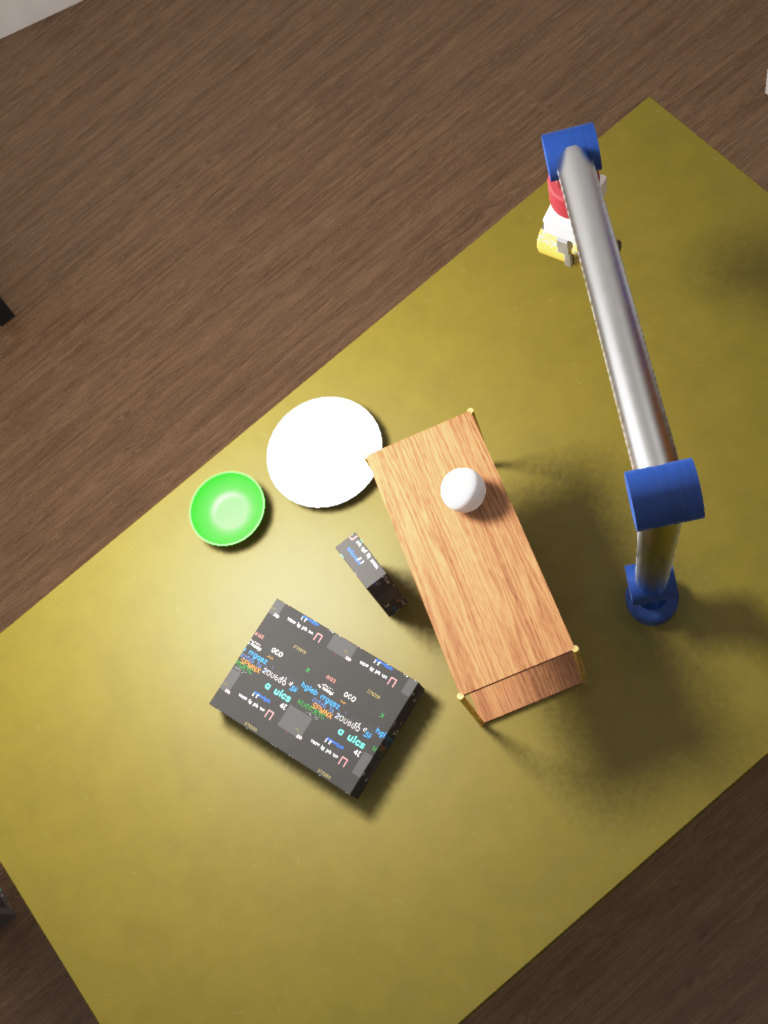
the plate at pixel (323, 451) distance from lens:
222 cm
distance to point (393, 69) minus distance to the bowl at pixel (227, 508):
134 cm
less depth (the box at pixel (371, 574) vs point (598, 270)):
Point (598, 270)
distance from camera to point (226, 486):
223 cm
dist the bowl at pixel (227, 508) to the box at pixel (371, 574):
40 cm
